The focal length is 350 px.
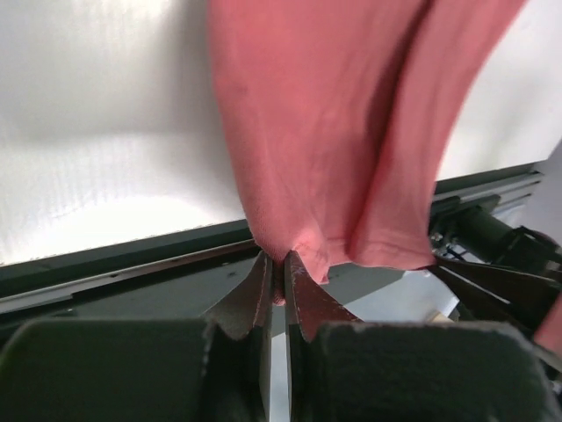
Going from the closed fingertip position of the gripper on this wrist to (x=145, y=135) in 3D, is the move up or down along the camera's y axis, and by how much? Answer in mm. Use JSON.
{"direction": "up", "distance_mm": 58}

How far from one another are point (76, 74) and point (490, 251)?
49.5cm

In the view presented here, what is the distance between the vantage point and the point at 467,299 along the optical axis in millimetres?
256

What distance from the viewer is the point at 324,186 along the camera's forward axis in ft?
0.80

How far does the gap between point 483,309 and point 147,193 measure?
0.776ft

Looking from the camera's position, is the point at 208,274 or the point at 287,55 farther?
the point at 208,274

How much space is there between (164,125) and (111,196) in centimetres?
4.5

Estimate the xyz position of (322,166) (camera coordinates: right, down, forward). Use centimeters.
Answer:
(2.9, -3.6, 23.6)

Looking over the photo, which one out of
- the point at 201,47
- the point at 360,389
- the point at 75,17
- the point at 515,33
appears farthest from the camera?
the point at 515,33

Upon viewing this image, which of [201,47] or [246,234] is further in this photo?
[246,234]

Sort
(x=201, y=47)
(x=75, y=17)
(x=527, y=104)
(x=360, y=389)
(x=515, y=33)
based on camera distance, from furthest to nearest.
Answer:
(x=527, y=104), (x=515, y=33), (x=201, y=47), (x=75, y=17), (x=360, y=389)

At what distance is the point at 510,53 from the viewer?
328 millimetres

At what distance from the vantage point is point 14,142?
13.9 centimetres

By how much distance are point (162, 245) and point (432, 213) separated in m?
0.34

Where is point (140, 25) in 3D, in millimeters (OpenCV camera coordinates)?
(-57, -79, 141)

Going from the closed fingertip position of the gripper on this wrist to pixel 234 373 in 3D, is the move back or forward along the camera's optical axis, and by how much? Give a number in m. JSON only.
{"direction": "back", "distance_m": 0.096}

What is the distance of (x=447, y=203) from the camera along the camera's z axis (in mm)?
447

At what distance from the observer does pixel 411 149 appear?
0.854 feet

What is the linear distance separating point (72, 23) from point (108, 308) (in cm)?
15.8

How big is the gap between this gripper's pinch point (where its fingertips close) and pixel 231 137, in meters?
0.06

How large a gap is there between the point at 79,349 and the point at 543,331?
0.24 meters

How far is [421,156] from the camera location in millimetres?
268

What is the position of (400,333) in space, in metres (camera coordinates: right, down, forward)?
(0.012, 0.011, 0.033)

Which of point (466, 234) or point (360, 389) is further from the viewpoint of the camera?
point (466, 234)

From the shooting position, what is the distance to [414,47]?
0.23m

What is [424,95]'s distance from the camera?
25.0 centimetres

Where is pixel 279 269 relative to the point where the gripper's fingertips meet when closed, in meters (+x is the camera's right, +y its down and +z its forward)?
(0.001, 0.002, -0.016)
